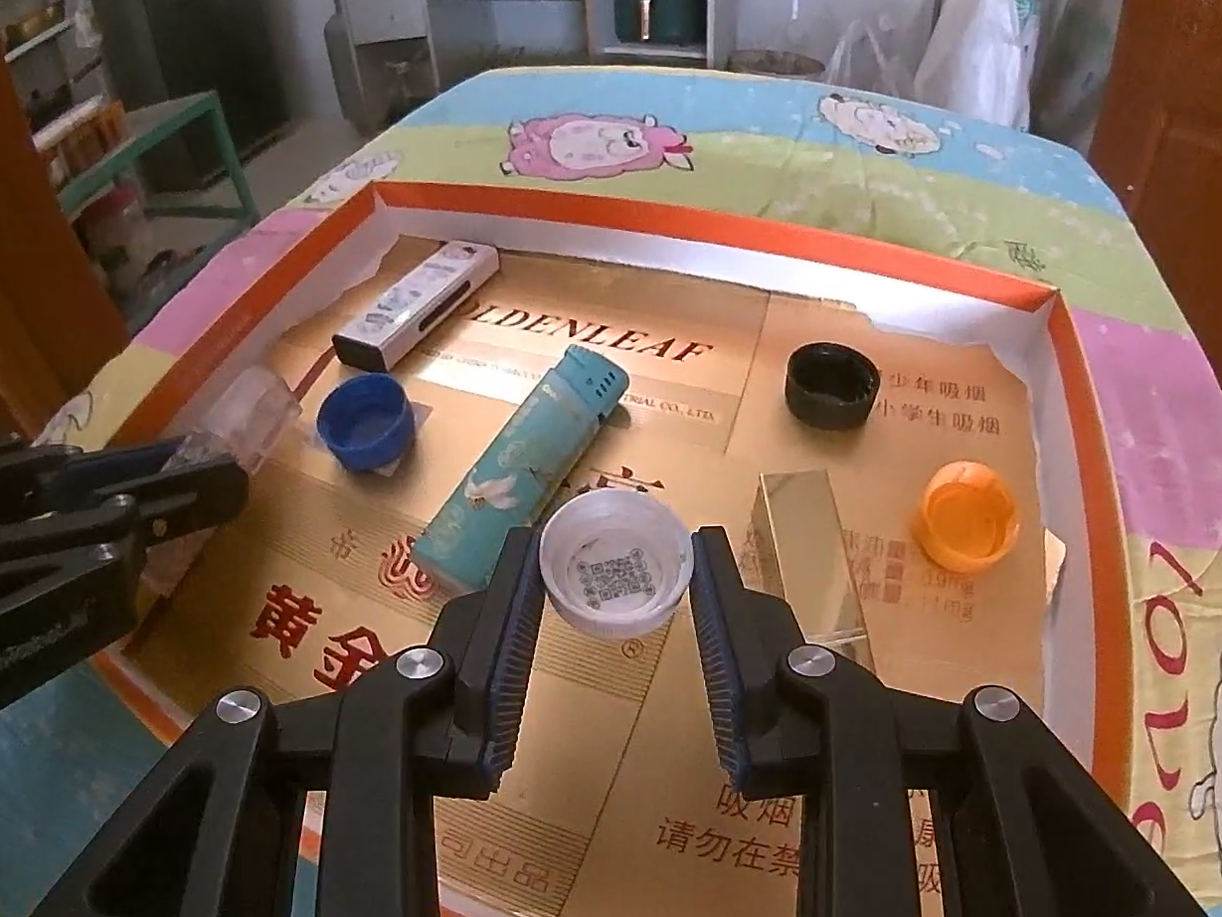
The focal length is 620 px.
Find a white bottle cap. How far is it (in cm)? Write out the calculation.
Position in the image: (612, 551)
Edges: (615, 488), (615, 640)
Size in the image = 640 - 488 = 152 px
Physical size ≈ 3.1 cm
Depth = focal length · physical size / size in the image = 620 · 3.1 / 152 = 12.6 cm
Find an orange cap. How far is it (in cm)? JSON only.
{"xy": [966, 520], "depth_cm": 14.4}
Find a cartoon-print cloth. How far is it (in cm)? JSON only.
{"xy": [944, 183], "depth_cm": 31.6}
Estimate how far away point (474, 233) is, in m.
0.263
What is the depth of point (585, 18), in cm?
142.8
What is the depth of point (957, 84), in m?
1.039
